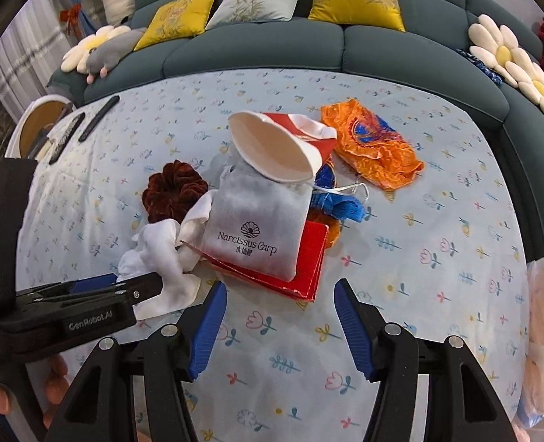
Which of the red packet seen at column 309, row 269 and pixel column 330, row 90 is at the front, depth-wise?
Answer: red packet seen at column 309, row 269
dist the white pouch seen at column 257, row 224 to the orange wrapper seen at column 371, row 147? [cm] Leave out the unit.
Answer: 14.5
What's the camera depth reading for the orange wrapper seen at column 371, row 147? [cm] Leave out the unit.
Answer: 21.1
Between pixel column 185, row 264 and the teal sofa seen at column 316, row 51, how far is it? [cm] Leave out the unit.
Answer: 75.2
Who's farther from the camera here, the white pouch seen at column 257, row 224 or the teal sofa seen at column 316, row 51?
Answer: teal sofa
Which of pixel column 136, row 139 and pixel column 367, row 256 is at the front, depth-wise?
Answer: pixel column 367, row 256
